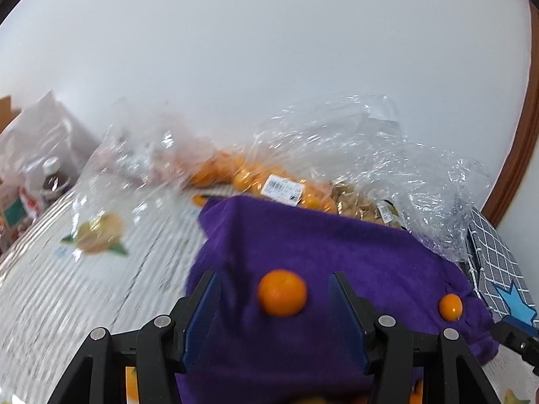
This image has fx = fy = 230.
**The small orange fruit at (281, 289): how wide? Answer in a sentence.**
The small orange fruit at (281, 289) measures 0.040 metres across.

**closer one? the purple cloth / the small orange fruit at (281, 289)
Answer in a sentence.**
Between the purple cloth and the small orange fruit at (281, 289), the lens is nearest to the purple cloth.

